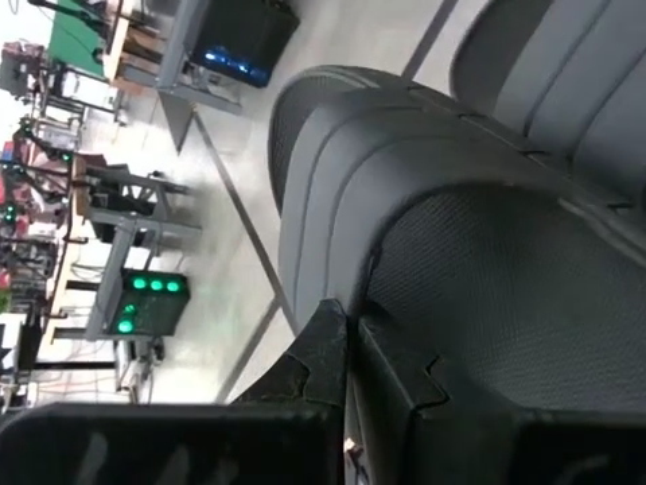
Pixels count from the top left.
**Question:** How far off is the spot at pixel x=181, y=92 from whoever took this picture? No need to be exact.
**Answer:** 2.64 m

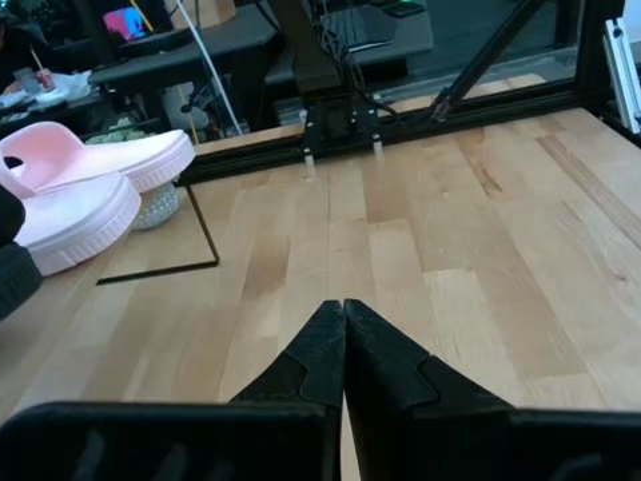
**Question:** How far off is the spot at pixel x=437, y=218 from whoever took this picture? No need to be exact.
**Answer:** 0.49 m

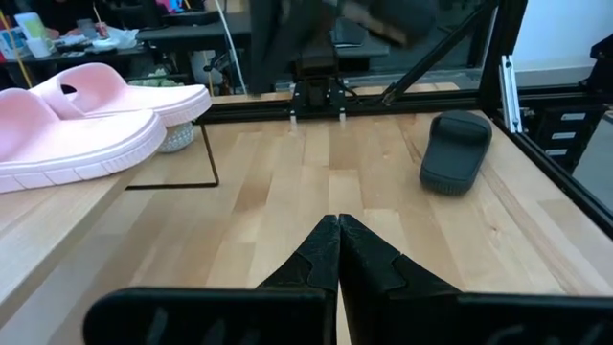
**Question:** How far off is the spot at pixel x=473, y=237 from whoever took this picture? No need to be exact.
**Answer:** 0.37 m

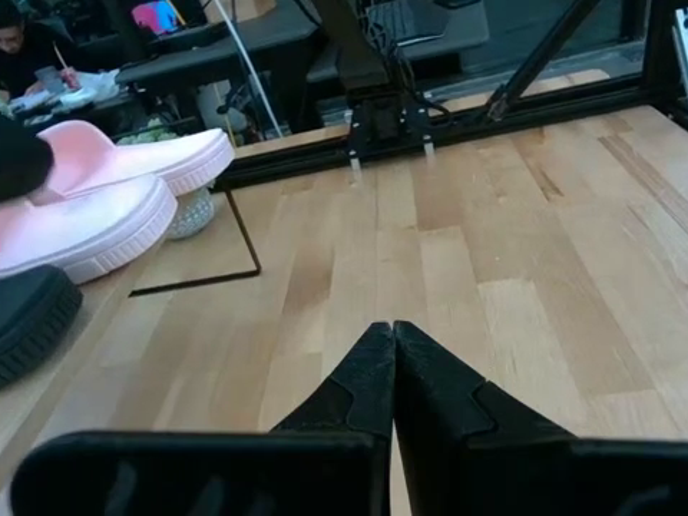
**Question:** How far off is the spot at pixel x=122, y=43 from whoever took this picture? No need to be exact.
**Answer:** 1.03 m

